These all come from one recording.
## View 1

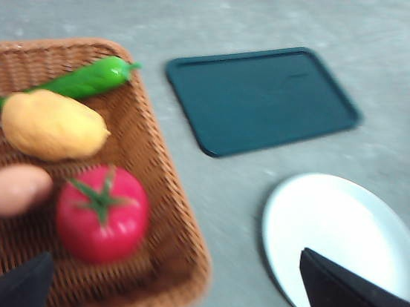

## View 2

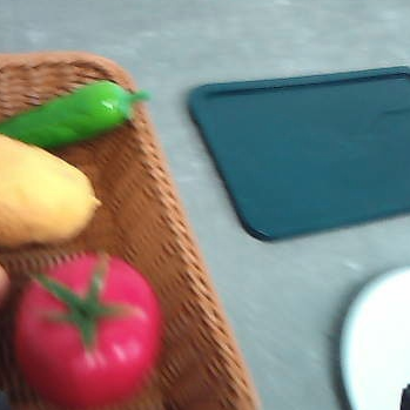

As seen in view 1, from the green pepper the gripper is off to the right.
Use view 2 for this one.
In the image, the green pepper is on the left.
